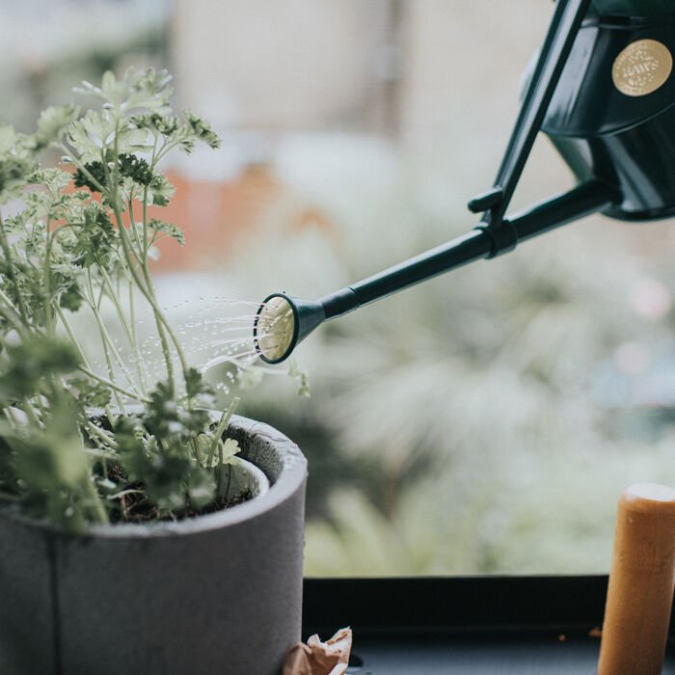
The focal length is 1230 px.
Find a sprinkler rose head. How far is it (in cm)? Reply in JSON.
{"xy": [283, 325], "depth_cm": 55.2}
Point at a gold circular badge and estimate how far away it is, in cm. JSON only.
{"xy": [641, 67], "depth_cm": 58.7}
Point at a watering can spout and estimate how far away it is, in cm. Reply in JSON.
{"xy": [421, 267], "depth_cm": 56.3}
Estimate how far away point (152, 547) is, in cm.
50.3
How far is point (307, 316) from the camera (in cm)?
53.7
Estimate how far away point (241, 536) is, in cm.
51.8
